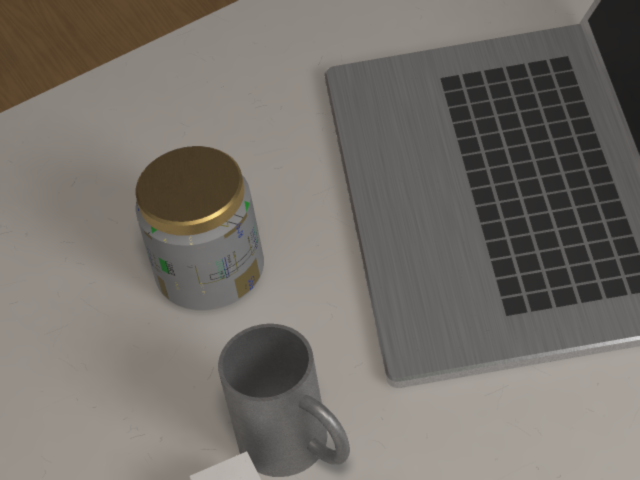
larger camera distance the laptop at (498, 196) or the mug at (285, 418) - the laptop
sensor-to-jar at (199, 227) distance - 113.8cm
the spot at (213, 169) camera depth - 116.6cm
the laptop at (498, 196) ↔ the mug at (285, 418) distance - 29.3cm
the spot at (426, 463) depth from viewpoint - 109.9cm
